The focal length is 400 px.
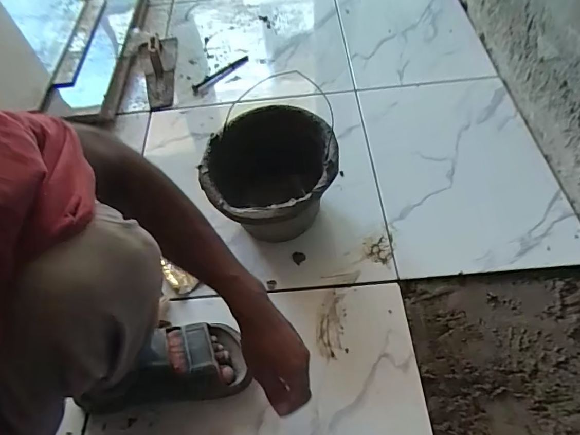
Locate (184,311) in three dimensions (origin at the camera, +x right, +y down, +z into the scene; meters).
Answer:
(-0.185, 0.165, 0.705)

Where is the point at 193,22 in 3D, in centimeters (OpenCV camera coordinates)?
(-29.5, -59.6, 123.1)

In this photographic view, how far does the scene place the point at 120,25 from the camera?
113.6 cm

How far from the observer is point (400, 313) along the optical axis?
2.180ft

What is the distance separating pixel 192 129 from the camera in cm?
97.0

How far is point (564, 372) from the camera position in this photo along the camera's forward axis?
0.602m

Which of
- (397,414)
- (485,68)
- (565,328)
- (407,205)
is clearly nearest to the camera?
(397,414)

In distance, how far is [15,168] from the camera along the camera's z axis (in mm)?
236

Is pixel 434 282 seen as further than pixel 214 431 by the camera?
Yes

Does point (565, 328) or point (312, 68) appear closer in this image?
point (565, 328)

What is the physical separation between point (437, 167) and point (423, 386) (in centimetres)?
42.7

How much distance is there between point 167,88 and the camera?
101.4 centimetres

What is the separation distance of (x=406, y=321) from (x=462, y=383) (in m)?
0.118

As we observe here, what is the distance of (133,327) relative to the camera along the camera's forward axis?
11.61 inches

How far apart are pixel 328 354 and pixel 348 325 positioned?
2.22 inches

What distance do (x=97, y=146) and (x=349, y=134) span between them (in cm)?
60.5

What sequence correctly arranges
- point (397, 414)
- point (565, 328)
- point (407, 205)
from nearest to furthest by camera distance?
point (397, 414) < point (565, 328) < point (407, 205)

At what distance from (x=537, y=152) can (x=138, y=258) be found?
2.838 ft

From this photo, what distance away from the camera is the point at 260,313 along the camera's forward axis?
0.443 meters

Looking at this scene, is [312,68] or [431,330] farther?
[312,68]

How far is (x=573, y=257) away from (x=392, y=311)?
0.334 metres

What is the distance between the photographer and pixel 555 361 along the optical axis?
0.611 m

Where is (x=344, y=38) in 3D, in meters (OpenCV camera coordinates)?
(0.143, -0.467, 1.054)
